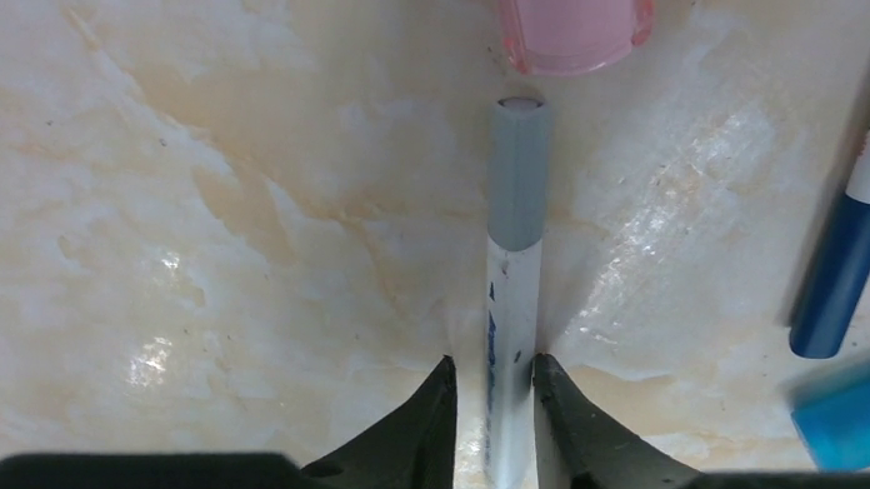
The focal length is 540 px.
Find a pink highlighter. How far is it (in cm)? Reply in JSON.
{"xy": [569, 34], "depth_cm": 9.3}
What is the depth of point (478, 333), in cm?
14.7
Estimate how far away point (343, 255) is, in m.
0.134
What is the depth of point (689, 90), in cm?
11.0
